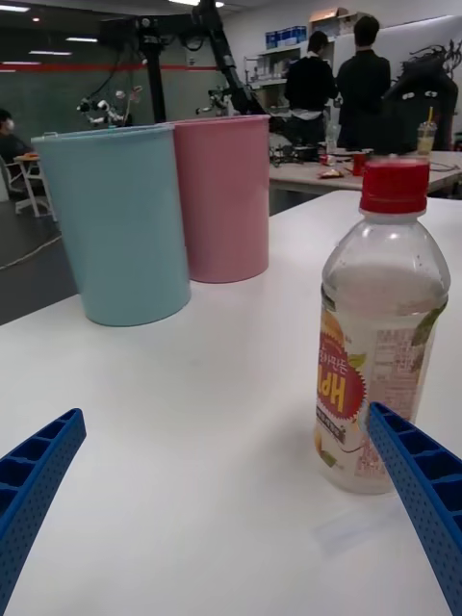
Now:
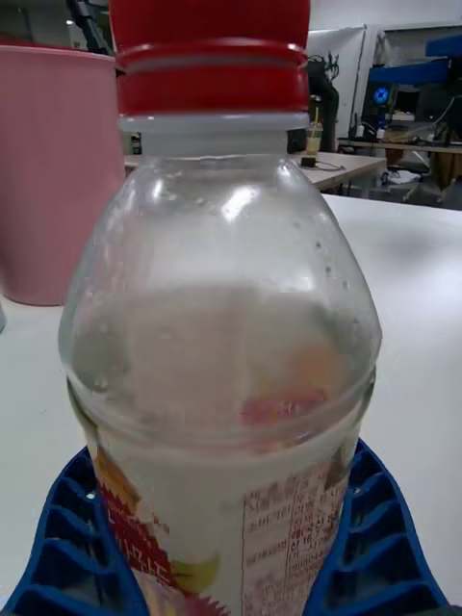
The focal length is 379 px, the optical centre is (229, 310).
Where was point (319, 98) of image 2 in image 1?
[434, 94]
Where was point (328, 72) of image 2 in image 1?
[448, 61]
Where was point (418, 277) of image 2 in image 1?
out of view
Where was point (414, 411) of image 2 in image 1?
out of view
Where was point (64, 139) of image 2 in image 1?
[238, 171]
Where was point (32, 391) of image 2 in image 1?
[219, 329]
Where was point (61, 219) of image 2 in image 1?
[230, 224]
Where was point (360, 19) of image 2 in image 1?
out of view
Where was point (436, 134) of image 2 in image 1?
out of view
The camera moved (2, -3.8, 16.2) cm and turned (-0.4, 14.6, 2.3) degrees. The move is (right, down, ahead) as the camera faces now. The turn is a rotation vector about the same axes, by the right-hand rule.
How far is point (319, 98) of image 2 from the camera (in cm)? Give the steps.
Same point in image 1: (434, 94)
Lens distortion: small
With the camera's turn undone = (434, 94) rotated by (0.4, -14.6, -2.3) degrees = (315, 105)
Parallax in y = 105 - 98 = 7 px, too small to triangulate
Depth ≈ 291.8 cm
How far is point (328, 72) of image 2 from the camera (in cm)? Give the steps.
Same point in image 1: (448, 61)
Lens distortion: small
With the camera's turn undone = (448, 61) rotated by (0.4, -14.6, -2.3) degrees = (325, 76)
Parallax in y = 76 - 72 = 4 px, too small to triangulate
Depth ≈ 522.9 cm
